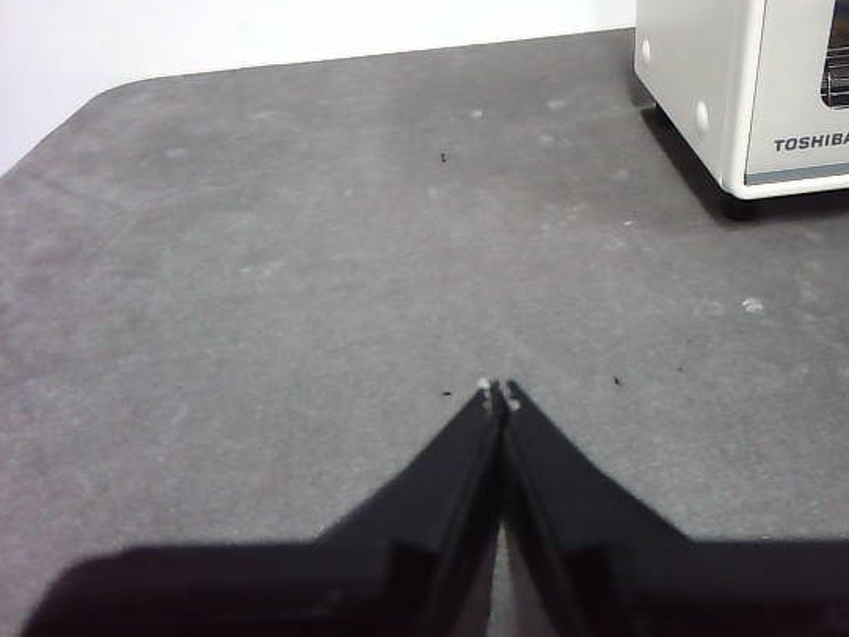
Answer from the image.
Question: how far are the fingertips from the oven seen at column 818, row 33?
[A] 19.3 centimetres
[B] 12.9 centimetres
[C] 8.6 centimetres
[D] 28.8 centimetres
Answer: D

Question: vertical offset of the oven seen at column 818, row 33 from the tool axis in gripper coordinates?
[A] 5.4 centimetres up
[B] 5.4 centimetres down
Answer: A

